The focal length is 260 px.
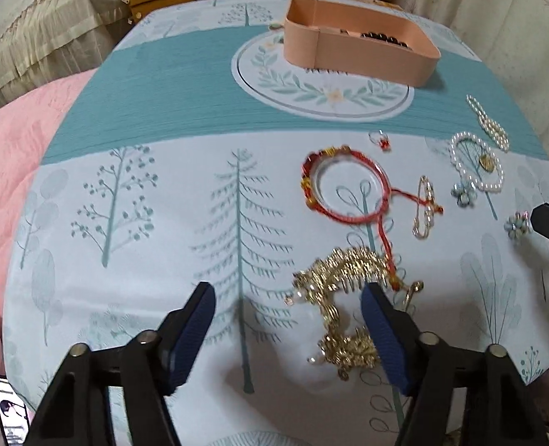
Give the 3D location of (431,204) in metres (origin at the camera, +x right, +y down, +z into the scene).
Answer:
(0.117, -0.014, 0.165)

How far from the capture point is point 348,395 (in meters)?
0.12

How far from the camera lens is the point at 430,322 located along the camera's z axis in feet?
0.44

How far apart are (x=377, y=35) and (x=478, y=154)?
20.8cm

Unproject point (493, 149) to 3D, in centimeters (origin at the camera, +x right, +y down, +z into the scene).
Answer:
(24.1, -8.2, 19.5)

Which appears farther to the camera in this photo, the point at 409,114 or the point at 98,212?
the point at 409,114

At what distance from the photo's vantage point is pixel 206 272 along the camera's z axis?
5.92 inches

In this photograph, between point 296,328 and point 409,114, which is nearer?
point 296,328

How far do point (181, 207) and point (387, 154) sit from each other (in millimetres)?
161

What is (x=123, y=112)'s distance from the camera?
0.21 metres

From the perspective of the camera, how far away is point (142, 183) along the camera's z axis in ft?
0.58

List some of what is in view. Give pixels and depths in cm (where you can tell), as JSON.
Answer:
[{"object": "pink box", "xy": [353, 52], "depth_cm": 20.5}, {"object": "tree-patterned tablecloth", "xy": [162, 231], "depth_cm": 16.1}, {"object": "gold chain necklace", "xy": [330, 314]}, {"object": "red string bracelet", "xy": [345, 185]}]

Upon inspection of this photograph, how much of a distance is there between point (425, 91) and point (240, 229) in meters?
0.26

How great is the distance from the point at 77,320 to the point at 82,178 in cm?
12.4

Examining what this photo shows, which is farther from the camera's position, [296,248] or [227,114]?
[227,114]

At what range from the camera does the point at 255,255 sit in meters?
0.15

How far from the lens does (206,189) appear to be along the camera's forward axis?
0.17 metres

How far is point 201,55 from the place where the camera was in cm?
25.0
